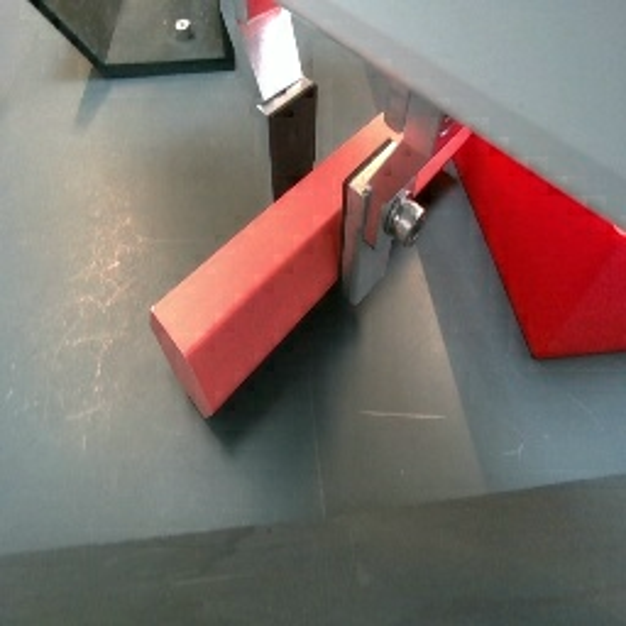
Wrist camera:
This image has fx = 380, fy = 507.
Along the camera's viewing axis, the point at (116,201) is 0.179m out.
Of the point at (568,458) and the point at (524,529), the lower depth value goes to the point at (524,529).
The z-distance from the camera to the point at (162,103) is 0.217m.
